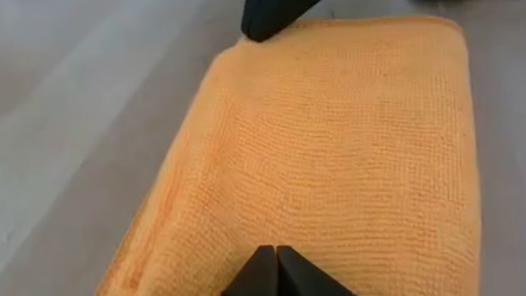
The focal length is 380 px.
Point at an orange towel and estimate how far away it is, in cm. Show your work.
Pixel: (321, 159)
Edges: (156, 179), (476, 178)
Size in the image = sqrt((476 - 156)**2 + (179 - 178)**2) = 320 px
Physical size ~ 10.8 cm
Distance = focal length * physical size / size in the image = 380 * 10.8 / 320 = 12.8 cm
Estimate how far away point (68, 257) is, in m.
0.128
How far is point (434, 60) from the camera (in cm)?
16.0
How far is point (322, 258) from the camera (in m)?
0.114
